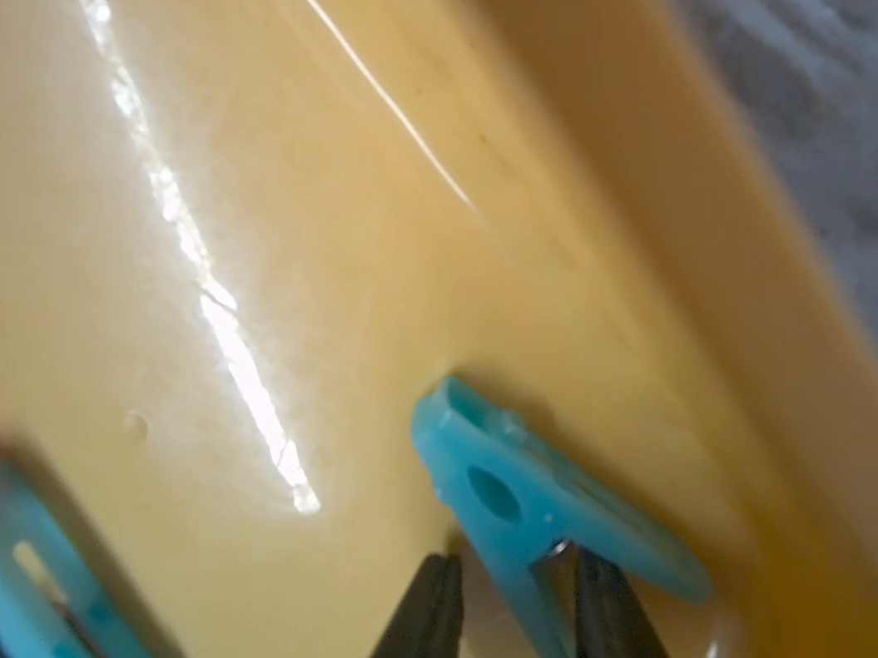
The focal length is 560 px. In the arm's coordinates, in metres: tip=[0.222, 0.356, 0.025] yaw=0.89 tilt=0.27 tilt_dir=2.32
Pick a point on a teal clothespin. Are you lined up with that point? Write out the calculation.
Teal clothespin: pixel (528, 510)
Spot straight below the gripper: (524, 584)
Error right in the picture ≈ 0.001 m
Error up in the picture ≈ 0.015 m
Picture right, in the arm's axes = (cos(yaw), sin(yaw)) = (cos(0.89), sin(0.89)) = (0.629, 0.777)
Picture up, in the arm's axes = (-sin(yaw), cos(yaw)) = (-0.777, 0.629)
Move = error right × picture right + error up × picture up = 0.001 × (0.629, 0.777) + 0.015 × (-0.777, 0.629) = (-0.011, 0.010) m
Goal = tip + move = (0.222, 0.356) + (-0.011, 0.010) = (0.211, 0.366) m
Distance to move = √((-0.011)² + 0.010²) = 0.015 m
Lined up (within 0.02 m)? 0.015 < 0.02, so yes
